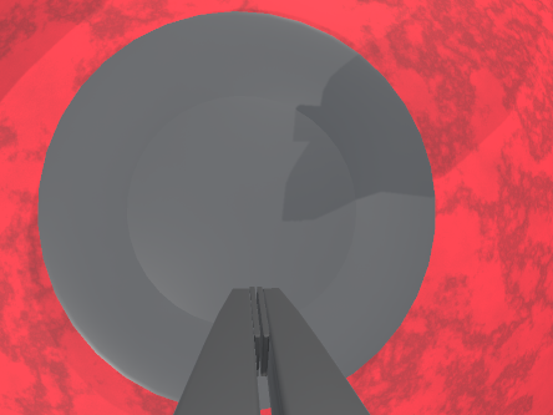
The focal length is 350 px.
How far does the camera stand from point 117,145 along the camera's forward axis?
0.17m

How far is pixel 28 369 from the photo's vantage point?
0.527 feet

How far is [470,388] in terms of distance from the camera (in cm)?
21.9

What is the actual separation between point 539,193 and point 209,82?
0.26 metres

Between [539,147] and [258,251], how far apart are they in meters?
0.24

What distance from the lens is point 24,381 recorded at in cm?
16.0

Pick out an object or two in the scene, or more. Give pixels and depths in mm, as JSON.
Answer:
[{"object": "plate", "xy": [233, 193], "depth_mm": 183}]

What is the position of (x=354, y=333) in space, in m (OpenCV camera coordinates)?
(0.044, 0.069, 0.186)

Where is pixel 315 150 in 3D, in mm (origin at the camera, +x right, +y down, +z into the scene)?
(22, -31, 192)

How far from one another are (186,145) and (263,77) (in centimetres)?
5.5

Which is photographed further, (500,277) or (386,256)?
(500,277)

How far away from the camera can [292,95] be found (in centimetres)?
18.7

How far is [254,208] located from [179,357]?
8.8cm

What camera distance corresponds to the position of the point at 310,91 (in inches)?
7.36

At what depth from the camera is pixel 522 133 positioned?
230 mm

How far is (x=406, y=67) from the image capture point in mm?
209
